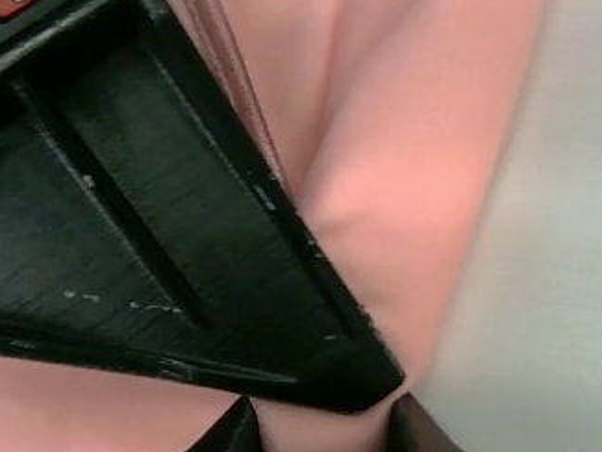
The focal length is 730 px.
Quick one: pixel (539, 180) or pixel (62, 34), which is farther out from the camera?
pixel (539, 180)
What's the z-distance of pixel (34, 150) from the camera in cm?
11.3 centimetres
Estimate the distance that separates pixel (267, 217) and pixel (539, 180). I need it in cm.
6.0 centimetres
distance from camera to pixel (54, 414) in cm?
19.4 centimetres
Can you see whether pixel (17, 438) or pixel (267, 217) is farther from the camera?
pixel (17, 438)
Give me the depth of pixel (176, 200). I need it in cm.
11.9 centimetres
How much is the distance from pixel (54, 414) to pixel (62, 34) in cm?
12.2 centimetres
